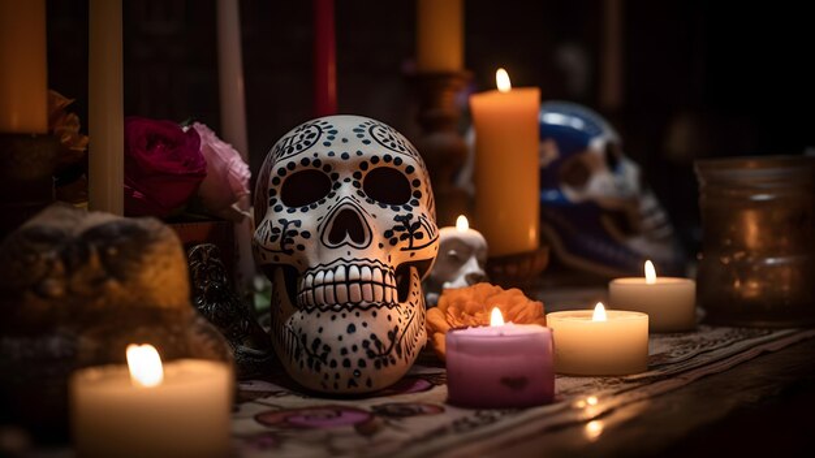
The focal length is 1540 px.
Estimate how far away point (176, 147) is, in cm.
73.6
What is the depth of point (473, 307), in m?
0.743
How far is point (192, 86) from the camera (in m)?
0.960
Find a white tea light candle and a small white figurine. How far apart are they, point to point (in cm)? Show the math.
White tea light candle: pixel (599, 341), depth ≈ 71.9 cm
Small white figurine: pixel (457, 260), depth ≈ 80.1 cm
Gap in the image plane ≈ 7.3 cm
Depth gap = 80.1 − 71.9 = 8.2 cm
Distance = √(gap in the image plane² + depth gap²) = √(7.3² + 8.2²) = 11.0 cm
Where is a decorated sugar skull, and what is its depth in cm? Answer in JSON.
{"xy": [346, 251], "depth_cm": 69.1}
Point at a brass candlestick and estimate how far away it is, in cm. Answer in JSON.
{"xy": [443, 139], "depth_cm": 89.5}
